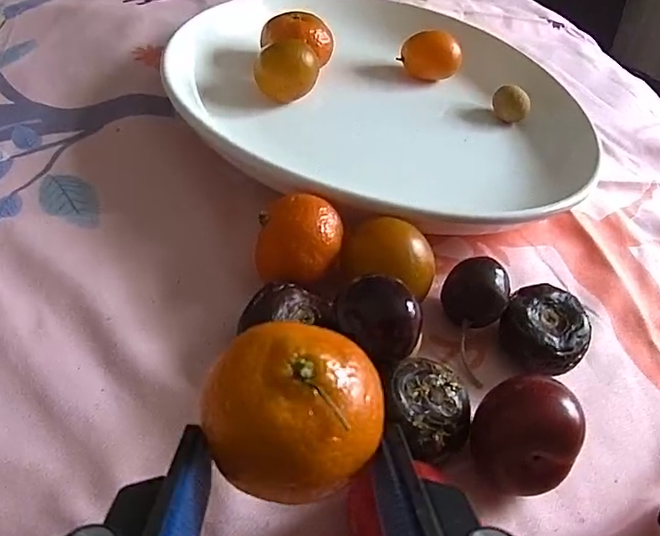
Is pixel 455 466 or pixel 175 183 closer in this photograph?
pixel 455 466

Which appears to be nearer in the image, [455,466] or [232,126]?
[455,466]

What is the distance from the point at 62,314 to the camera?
0.619 feet

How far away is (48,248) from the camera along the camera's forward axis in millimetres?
209

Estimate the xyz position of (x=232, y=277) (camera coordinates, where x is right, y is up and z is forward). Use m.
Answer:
(-0.039, -0.004, 0.217)

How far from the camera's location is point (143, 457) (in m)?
0.159

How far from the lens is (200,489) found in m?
0.103

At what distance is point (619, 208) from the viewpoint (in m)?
0.305

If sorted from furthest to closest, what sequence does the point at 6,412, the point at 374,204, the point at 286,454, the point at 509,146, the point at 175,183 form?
the point at 509,146, the point at 175,183, the point at 374,204, the point at 6,412, the point at 286,454

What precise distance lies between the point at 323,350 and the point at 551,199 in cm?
20.3

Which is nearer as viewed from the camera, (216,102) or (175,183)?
(175,183)

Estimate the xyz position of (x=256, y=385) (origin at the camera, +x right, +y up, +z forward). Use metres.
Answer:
(-0.014, -0.023, 0.104)

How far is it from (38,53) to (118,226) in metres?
0.193

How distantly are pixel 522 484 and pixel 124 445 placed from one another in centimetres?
13.0

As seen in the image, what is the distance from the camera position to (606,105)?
1.325ft

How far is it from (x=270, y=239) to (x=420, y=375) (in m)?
0.073

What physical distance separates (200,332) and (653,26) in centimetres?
174.3

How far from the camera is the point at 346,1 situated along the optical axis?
14.88 inches

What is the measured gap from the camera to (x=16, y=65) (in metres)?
0.309

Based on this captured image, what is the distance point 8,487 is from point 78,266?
9.6 cm

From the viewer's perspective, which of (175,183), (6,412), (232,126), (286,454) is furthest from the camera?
(232,126)

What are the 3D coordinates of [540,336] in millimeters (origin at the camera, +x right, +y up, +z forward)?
(81, -25, 200)

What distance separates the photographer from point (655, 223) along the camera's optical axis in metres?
0.303
